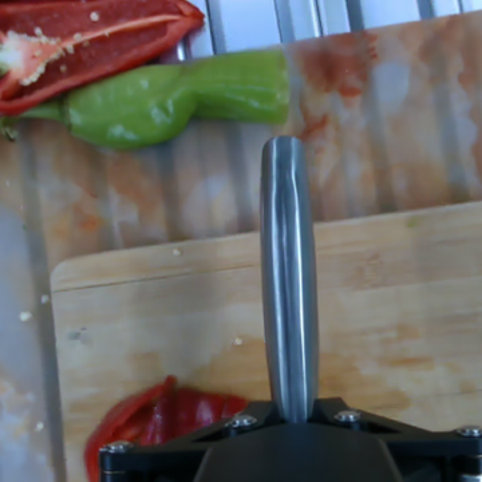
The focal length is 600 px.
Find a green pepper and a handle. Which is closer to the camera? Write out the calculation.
Green pepper: at (130, 111), depth: about 32.2 cm
Handle: at (288, 319), depth: about 15.7 cm
Depths: 15.7 < 32.2
Closer: handle
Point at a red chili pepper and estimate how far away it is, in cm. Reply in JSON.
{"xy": [74, 42], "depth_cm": 32.3}
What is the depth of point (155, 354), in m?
0.322
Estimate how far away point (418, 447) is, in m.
0.128
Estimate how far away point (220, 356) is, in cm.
31.9
